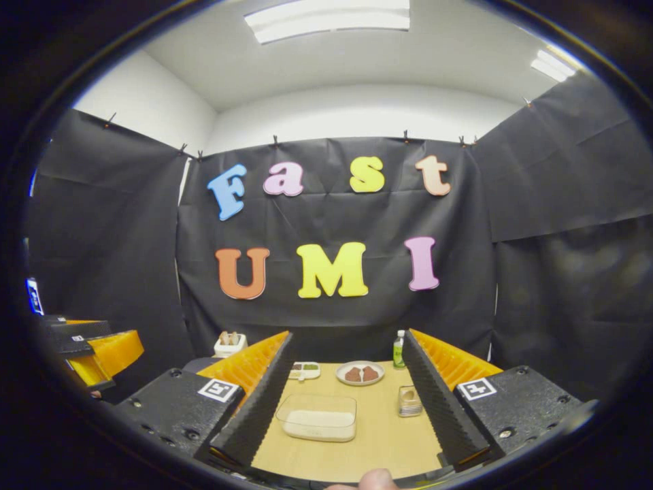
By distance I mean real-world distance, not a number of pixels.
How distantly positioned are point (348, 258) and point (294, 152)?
2.697 ft

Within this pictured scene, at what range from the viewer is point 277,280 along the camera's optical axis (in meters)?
1.099

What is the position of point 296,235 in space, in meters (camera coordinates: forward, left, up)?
(1.148, 0.161, 0.059)

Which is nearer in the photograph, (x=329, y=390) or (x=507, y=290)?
(x=329, y=390)

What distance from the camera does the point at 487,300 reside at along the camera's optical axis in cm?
93.9

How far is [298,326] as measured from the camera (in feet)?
3.399

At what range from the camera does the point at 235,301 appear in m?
1.069

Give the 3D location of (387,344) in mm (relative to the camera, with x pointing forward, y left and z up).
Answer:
(988, -306, -587)

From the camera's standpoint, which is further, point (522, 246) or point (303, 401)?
point (522, 246)

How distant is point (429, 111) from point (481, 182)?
1.104m

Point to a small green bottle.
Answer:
[398,349]

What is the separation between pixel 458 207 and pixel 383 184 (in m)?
0.473

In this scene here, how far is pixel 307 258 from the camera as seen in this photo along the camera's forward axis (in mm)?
1121

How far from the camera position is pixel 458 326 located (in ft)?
3.143

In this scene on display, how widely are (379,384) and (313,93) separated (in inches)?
106.14

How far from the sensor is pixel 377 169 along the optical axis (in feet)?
3.984

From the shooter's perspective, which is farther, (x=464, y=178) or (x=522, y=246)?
(x=464, y=178)

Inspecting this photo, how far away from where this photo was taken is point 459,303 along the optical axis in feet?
3.242
